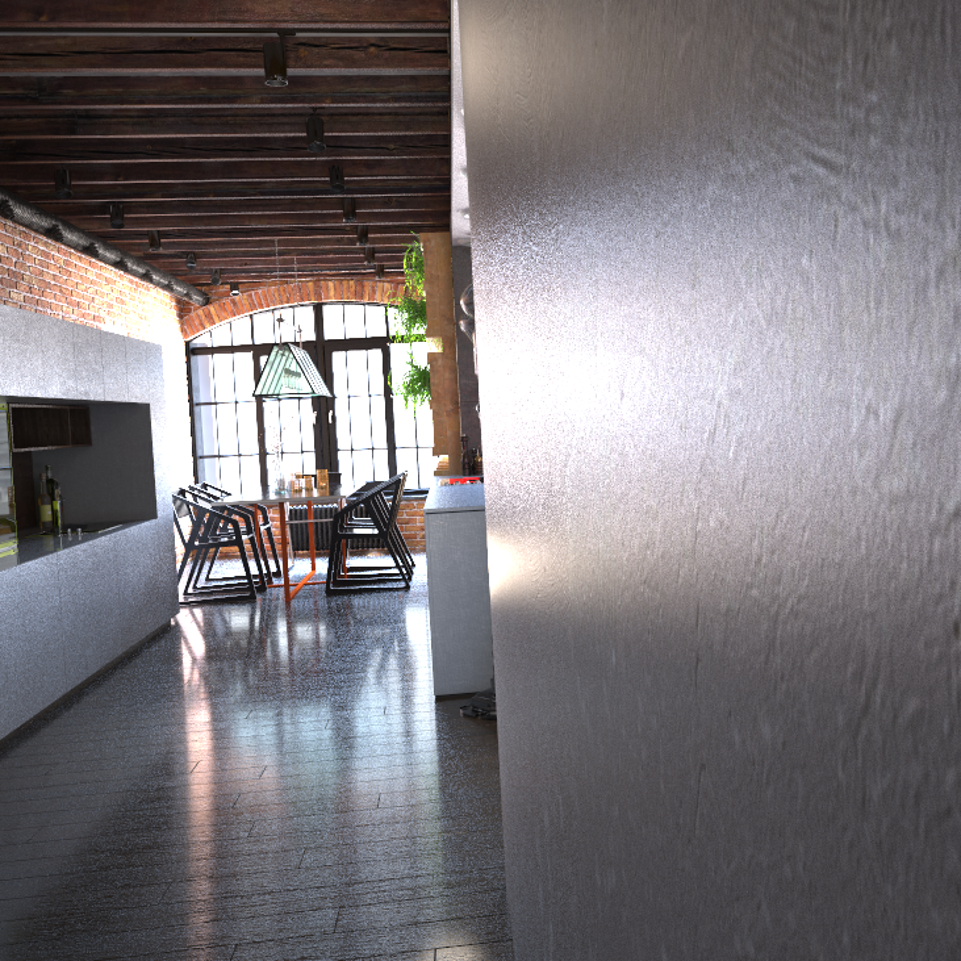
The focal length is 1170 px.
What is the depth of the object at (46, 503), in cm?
690.4
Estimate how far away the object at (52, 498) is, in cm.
703.1
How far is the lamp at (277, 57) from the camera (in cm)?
440.4
